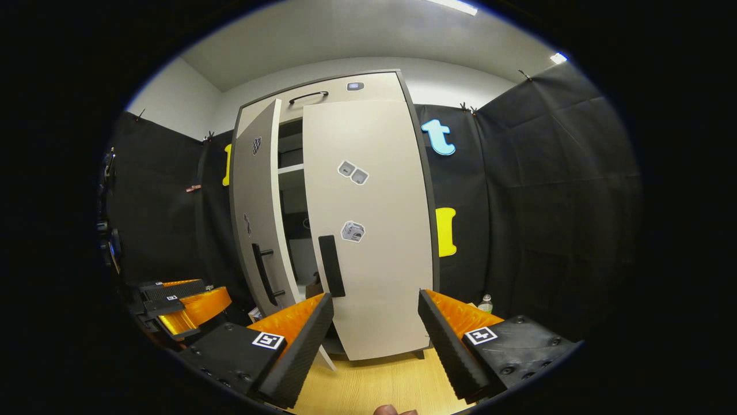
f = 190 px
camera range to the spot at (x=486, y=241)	108.3 cm
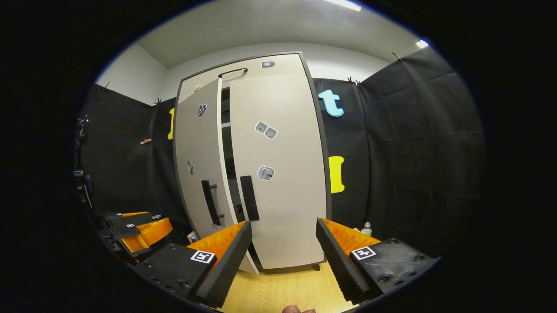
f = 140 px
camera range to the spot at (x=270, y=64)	39.3 cm
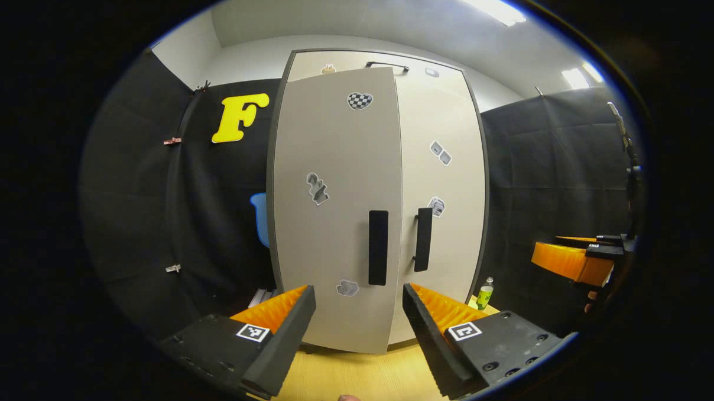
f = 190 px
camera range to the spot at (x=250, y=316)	8.3 cm
